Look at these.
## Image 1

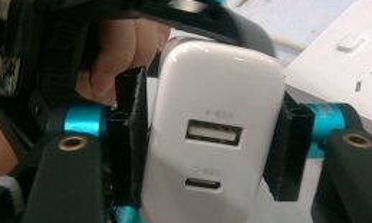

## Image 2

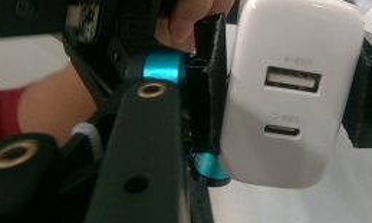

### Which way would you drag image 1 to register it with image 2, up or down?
up

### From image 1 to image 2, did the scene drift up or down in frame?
up

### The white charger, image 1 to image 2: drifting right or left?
right

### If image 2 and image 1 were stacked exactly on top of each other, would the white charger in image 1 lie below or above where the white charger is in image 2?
below

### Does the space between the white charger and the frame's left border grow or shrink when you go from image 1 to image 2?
grow

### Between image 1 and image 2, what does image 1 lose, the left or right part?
left

